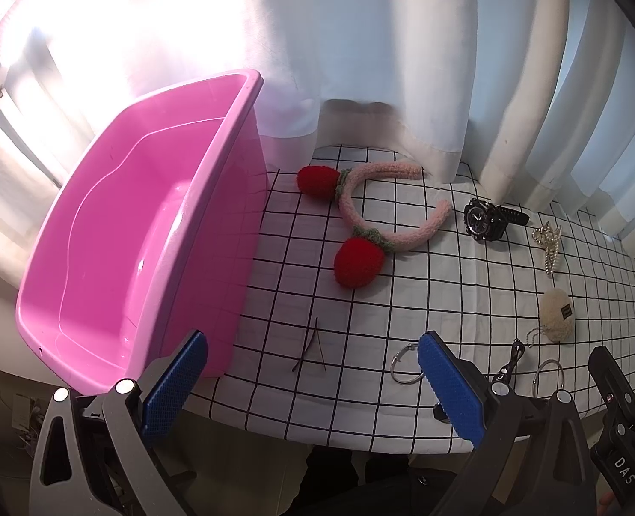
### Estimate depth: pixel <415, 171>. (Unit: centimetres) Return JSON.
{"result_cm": 36.6}

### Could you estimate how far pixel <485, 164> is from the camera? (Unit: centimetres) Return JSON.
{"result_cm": 33.1}

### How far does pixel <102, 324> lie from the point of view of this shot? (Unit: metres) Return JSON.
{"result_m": 0.263}

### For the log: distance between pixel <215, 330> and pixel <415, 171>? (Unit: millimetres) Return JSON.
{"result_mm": 348}

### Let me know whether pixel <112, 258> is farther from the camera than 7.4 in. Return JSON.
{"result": true}

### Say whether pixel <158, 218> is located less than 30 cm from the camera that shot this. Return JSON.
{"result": false}

